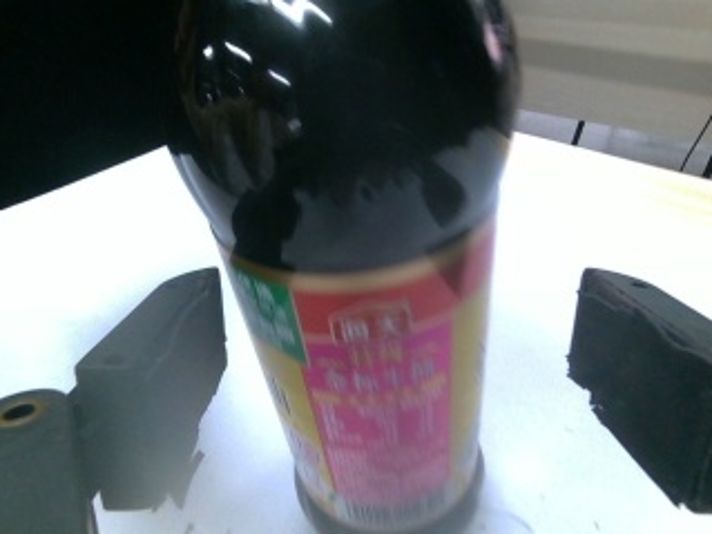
The z-distance from the camera to the point at (x=324, y=52) is 6.8 cm.
From the look of it, the point at (x=286, y=275) is 8.4 cm from the camera.
Seen from the camera, of the point at (x=467, y=369) and the point at (x=400, y=302) the further one is the point at (x=467, y=369).
From the point at (x=324, y=52) to the point at (x=110, y=249) it is 32.7 cm.
The point at (x=110, y=249) appears at a camera distance of 34.6 cm.
The point at (x=126, y=184) sits 42.8 cm from the camera.
From the lens, the point at (x=396, y=421) is about 10.8 cm away.
The straight-line distance between the point at (x=467, y=369) and the point at (x=286, y=275) is 5.1 cm.
